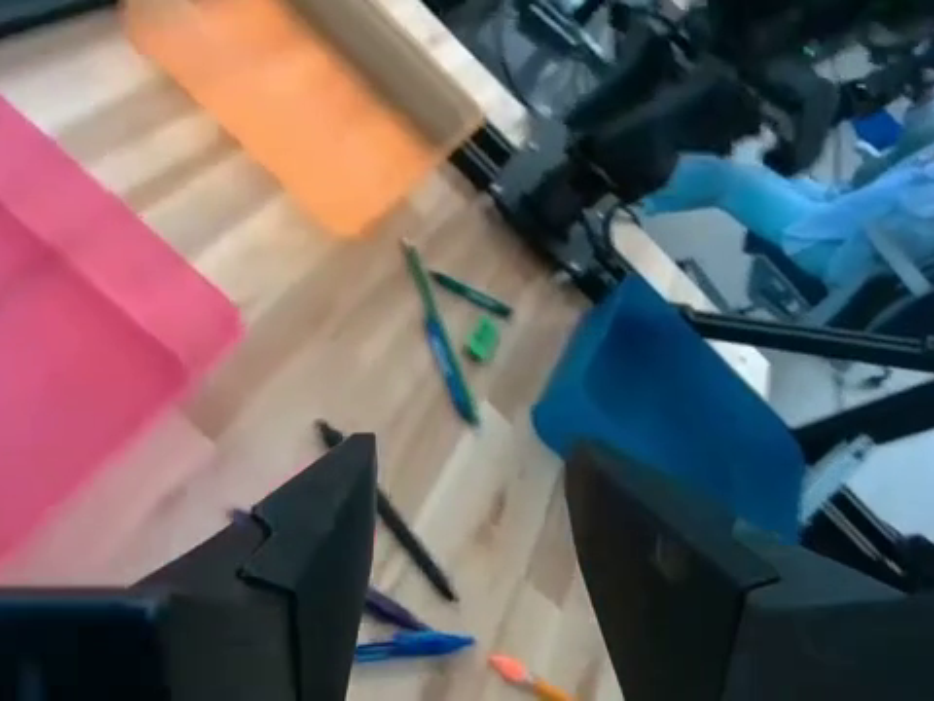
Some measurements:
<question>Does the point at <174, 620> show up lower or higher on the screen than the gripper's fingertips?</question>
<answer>Lower.</answer>
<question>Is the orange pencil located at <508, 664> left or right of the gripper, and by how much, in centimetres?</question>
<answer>Right by 4.4 cm.</answer>
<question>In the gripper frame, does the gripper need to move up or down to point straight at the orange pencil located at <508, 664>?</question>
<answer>Down.</answer>
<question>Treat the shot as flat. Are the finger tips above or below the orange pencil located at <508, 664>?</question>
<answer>Above.</answer>
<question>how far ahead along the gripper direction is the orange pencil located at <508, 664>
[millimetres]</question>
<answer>~220 mm.</answer>
